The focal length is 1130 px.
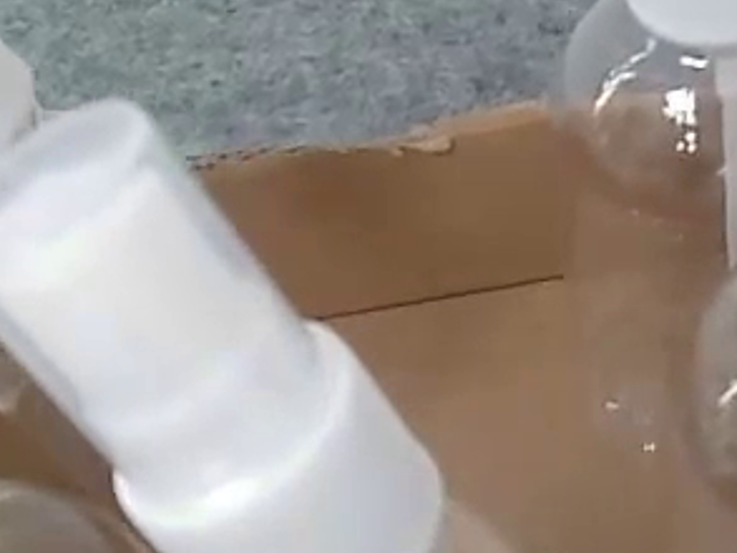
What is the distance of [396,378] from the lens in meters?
0.28

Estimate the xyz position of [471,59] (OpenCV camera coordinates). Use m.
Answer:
(0.031, -0.064, 0.342)

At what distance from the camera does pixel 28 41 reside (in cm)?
38.5

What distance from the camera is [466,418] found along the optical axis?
0.899ft

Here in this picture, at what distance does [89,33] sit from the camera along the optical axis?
0.39 meters

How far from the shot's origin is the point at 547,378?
0.28 meters

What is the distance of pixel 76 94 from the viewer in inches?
14.55

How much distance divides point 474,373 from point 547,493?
37 millimetres

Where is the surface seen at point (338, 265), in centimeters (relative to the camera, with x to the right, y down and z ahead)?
(-0.7, -0.3, 28.1)

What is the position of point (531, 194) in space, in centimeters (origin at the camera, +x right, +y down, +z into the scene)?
(3.8, -1.9, 26.6)

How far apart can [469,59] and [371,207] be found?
94 millimetres

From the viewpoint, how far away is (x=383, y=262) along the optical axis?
0.28 m

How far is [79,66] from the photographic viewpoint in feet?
1.24

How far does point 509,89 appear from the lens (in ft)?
1.09
